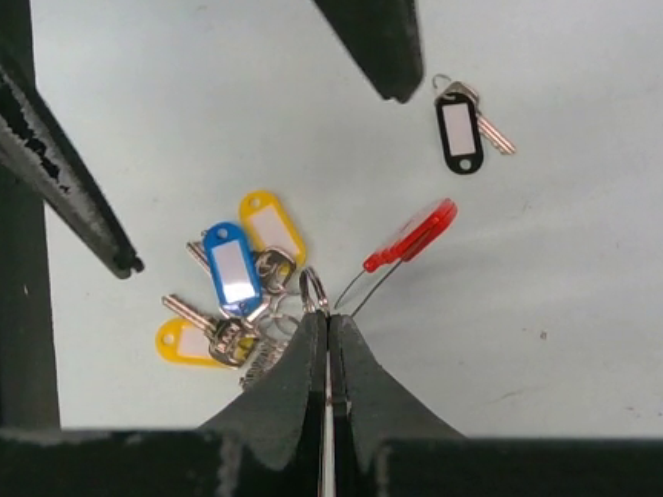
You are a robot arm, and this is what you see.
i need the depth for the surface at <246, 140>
The depth is 329 millimetres.
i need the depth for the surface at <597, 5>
The depth is 363 millimetres.
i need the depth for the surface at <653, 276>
The depth is 322 millimetres.
